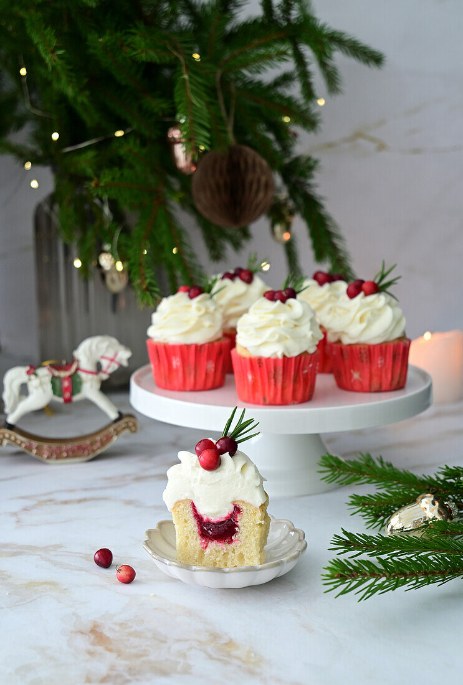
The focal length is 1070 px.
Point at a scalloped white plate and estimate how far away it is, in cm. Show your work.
Location: (229, 578)
Edge pixels: (154, 559), (300, 556)
Span in pixels = sqrt((300 - 154)**2 + (559 - 556)**2) = 146 px
True span ~ 9.8 cm
Depth = focal length * true span / span in pixels = 1070 * 9.8 / 146 = 71.8 cm
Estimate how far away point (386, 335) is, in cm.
94.0
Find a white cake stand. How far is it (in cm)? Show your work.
Location: (285, 424)
Edge pixels: (132, 405), (427, 408)
Span in pixels = sqrt((427 - 132)**2 + (408 - 405)**2) = 295 px
True span ~ 25.1 cm
Depth = focal length * true span / span in pixels = 1070 * 25.1 / 295 = 91.0 cm
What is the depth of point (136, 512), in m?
0.882
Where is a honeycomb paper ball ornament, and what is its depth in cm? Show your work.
Location: (232, 186)
Edge pixels: (196, 208), (268, 165)
Span in pixels = sqrt((268 - 196)**2 + (208 - 165)**2) = 84 px
True span ~ 7.9 cm
Depth = focal length * true span / span in pixels = 1070 * 7.9 / 84 = 100.6 cm
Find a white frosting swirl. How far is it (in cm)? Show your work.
Location: (215, 484)
Edge pixels: (167, 485), (263, 485)
Span in pixels = 263 - 167 = 96 px
True span ~ 6.4 cm
Depth = focal length * true span / span in pixels = 1070 * 6.4 / 96 = 71.3 cm
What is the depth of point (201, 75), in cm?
93.2
